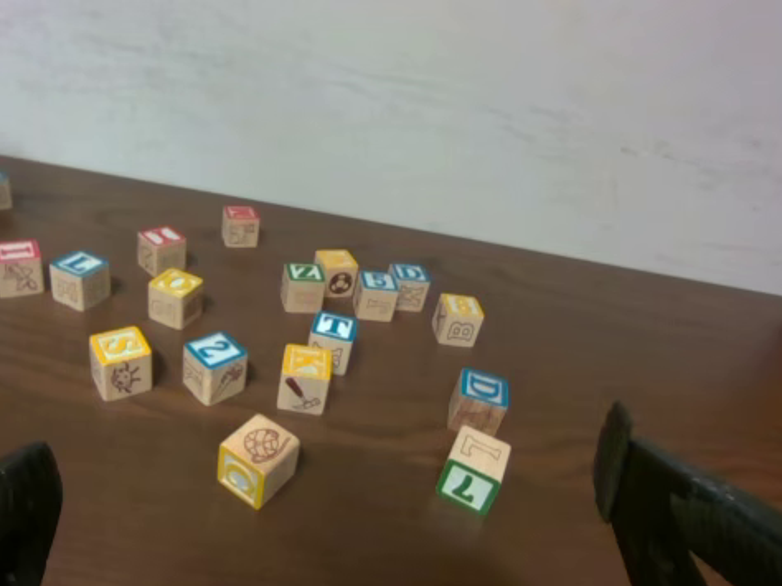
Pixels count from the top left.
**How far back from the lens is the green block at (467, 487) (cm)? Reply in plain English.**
Somewhere near 29.3 centimetres.

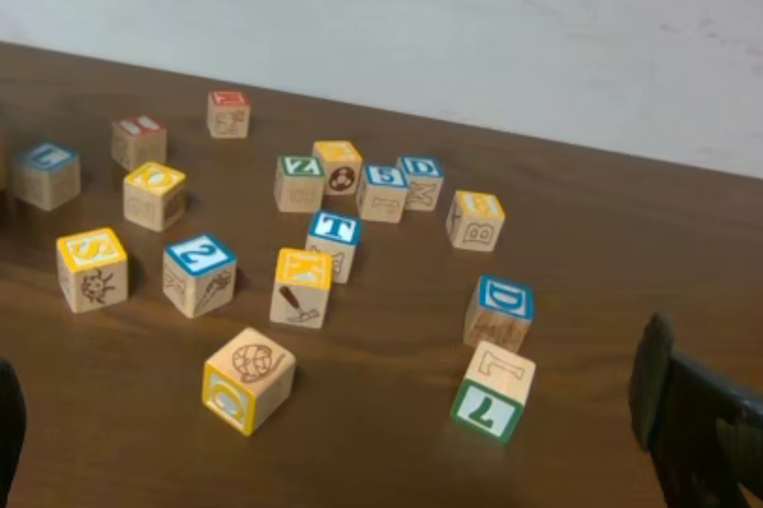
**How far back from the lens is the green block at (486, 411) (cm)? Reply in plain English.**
Somewhere near 29.4 centimetres.

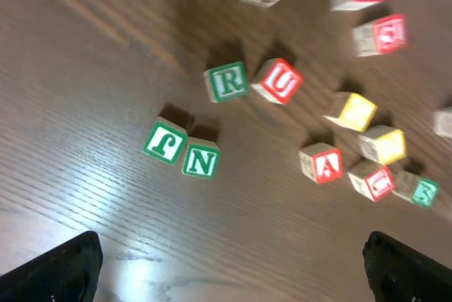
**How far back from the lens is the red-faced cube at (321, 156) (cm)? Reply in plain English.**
Somewhere near 26.9 centimetres.

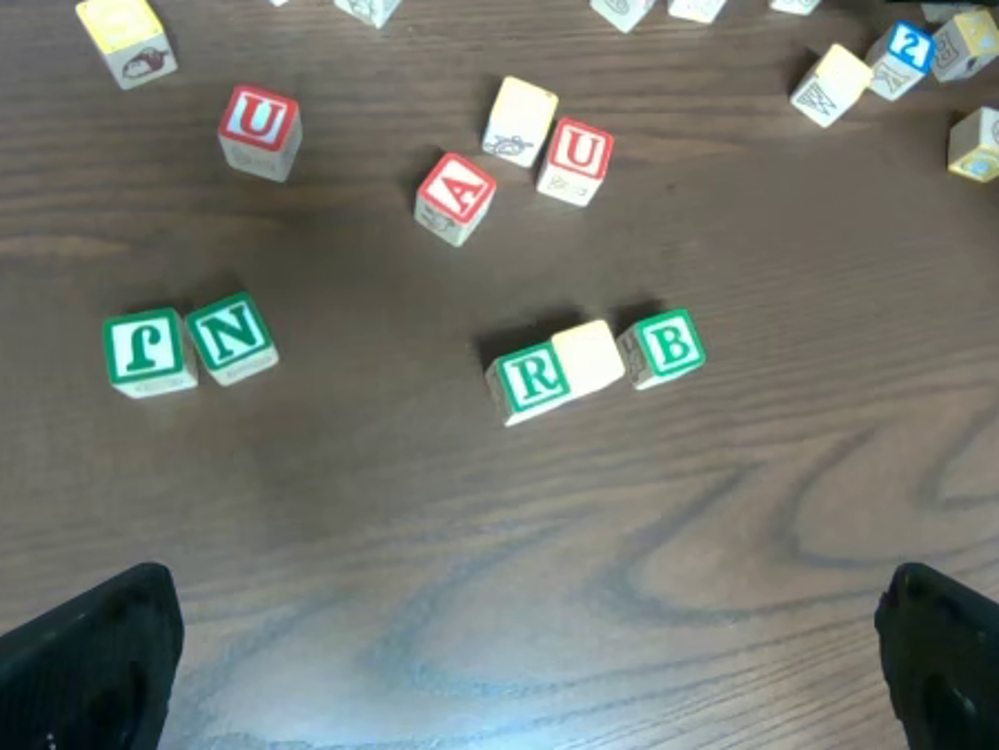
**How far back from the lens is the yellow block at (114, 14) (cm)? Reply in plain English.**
Somewhere near 34.1 centimetres.

